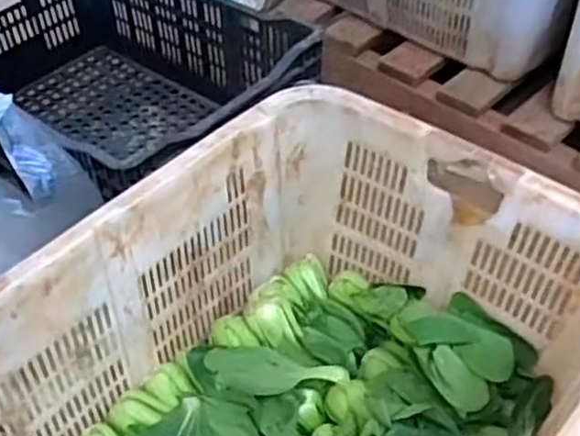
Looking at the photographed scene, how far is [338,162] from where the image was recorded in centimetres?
91.3

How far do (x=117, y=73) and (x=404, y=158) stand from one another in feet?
2.376

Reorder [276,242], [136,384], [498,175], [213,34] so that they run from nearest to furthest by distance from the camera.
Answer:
[498,175], [136,384], [276,242], [213,34]

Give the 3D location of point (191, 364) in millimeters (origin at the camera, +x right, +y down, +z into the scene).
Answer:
(-123, 184, 871)

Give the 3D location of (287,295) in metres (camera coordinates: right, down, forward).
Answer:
(-0.004, 0.107, 0.974)

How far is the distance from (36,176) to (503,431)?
0.594m

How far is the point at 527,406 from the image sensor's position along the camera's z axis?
2.649ft

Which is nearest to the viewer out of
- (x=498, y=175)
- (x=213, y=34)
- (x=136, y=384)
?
(x=498, y=175)

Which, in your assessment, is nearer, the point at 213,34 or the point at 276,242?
the point at 276,242

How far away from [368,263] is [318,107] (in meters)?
0.234

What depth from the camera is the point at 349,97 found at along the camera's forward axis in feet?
2.797

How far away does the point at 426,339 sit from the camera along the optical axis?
0.831 metres

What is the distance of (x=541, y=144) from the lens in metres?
1.169

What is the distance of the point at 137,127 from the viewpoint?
4.032ft

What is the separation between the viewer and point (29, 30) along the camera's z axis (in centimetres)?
128.5

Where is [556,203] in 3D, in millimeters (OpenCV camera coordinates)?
(269, -13, 742)

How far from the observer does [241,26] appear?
114.6 cm

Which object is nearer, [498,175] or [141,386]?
[498,175]

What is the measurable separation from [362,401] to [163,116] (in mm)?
650

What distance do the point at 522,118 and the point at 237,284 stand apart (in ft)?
1.922

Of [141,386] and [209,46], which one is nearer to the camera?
[141,386]

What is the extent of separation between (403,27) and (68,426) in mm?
937

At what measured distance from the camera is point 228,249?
0.901 metres
